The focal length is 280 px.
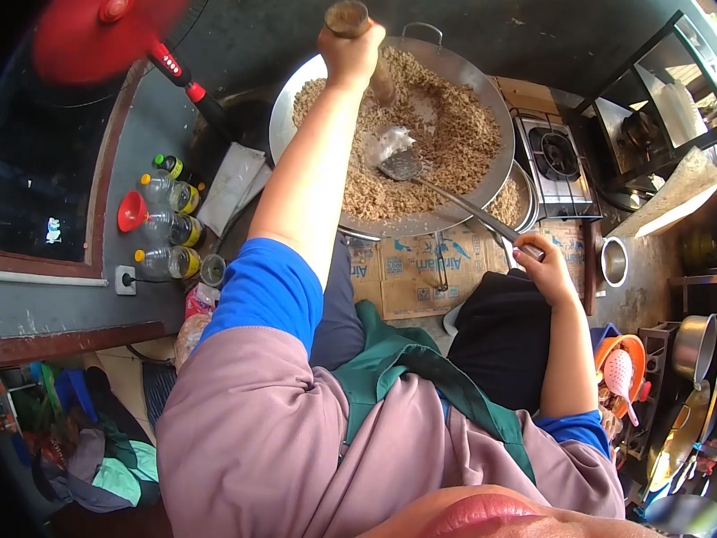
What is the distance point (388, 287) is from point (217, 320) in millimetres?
685

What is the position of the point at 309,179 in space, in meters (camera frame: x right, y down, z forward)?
(-0.053, -0.095, 0.280)

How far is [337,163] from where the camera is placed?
0.984ft

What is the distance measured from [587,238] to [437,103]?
0.779 metres

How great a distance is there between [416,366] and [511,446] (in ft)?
0.441

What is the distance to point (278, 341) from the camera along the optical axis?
7.60 inches

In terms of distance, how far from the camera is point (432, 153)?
2.308 ft

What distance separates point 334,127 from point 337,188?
0.073 m

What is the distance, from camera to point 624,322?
80.8 centimetres

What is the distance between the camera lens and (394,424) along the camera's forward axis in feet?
0.620

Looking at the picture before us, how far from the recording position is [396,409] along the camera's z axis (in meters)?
0.203

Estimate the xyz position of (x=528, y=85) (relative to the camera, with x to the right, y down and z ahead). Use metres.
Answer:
(0.763, -0.853, 0.885)

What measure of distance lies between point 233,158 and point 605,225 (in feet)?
5.039

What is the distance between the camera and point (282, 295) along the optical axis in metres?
0.227

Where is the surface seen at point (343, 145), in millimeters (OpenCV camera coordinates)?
(-19, -142, 296)

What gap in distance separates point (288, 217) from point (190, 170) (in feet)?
2.965

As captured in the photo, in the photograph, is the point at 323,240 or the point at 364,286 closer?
the point at 323,240

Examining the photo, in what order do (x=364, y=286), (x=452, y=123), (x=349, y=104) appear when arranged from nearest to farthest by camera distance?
(x=349, y=104) < (x=452, y=123) < (x=364, y=286)

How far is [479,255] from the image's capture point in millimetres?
848

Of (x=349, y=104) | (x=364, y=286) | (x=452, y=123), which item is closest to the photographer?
(x=349, y=104)

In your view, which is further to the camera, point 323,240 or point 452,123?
point 452,123

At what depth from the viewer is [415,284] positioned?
0.846 metres
